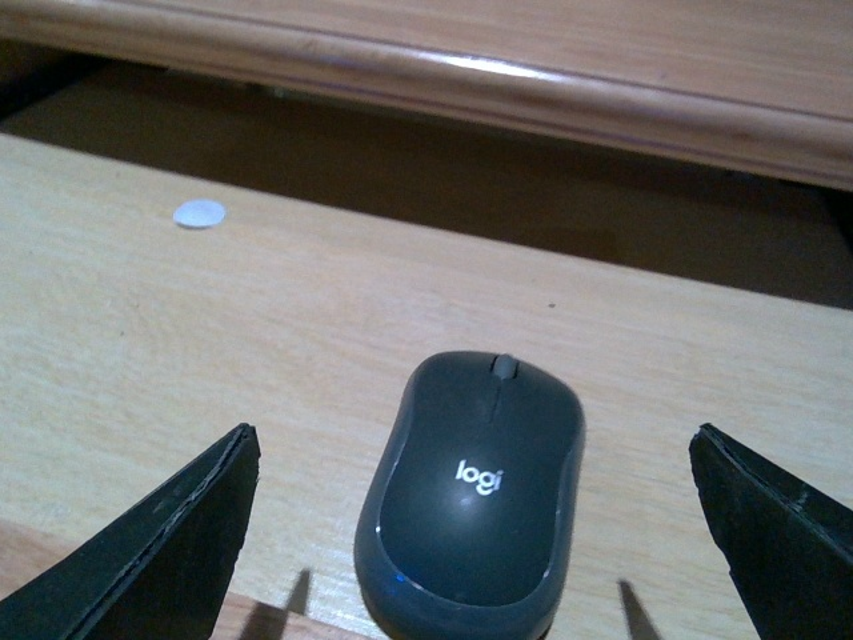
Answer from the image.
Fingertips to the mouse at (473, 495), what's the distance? Approximately 3.7 cm.
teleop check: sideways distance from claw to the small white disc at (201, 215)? Maybe 12.1 cm left.
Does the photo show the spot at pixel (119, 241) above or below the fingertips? In the photo, the spot at pixel (119, 241) is above the fingertips.
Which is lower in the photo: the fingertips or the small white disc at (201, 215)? In the photo, the fingertips appear lower than the small white disc at (201, 215).
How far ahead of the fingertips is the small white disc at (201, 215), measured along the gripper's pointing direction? The small white disc at (201, 215) is 18.0 cm ahead.
